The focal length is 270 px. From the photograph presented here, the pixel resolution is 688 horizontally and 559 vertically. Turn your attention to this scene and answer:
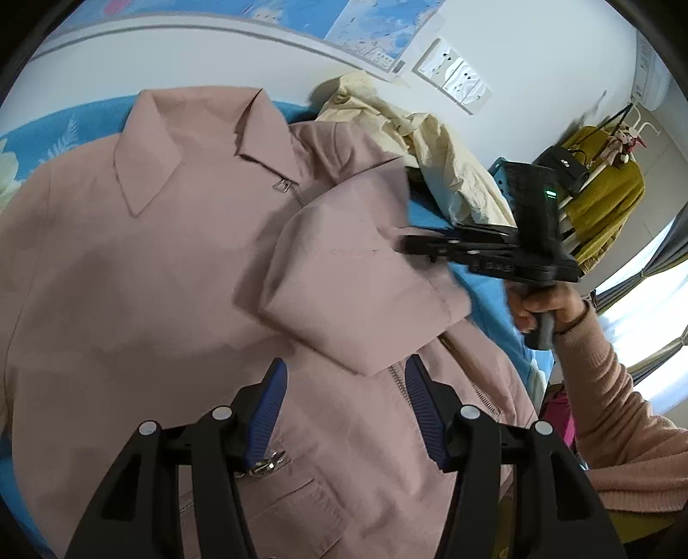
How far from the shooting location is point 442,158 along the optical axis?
0.336 meters

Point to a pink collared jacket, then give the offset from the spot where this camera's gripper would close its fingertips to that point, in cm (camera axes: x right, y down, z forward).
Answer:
(142,267), offset (-13.7, -5.4, 1.3)

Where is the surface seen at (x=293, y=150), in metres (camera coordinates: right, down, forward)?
(-0.058, -0.167, 0.274)

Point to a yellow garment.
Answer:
(610, 201)

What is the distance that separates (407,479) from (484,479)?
5.68 inches

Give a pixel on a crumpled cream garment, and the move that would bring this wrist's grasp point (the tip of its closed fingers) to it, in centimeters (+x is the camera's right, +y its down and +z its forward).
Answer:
[434,150], offset (13.5, -24.9, 20.7)

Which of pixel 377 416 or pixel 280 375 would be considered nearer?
pixel 280 375

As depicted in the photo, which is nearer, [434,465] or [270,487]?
[270,487]

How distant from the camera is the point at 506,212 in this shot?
1.412 ft

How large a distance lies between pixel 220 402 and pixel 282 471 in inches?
2.13

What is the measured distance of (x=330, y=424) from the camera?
15.9cm

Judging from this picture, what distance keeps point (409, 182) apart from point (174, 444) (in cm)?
45.8

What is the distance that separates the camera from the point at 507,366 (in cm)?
27.0

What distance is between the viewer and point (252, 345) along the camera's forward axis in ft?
0.530

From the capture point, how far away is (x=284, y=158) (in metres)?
0.266

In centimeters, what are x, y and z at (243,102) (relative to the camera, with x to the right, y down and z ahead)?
(-12.6, -24.2, 25.3)

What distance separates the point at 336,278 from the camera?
0.185 metres

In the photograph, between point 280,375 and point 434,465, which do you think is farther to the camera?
point 434,465

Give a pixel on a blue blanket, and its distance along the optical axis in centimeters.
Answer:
(486, 293), 36.7 centimeters

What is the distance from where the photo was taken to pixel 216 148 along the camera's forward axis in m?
0.232

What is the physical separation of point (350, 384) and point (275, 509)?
10.1 cm
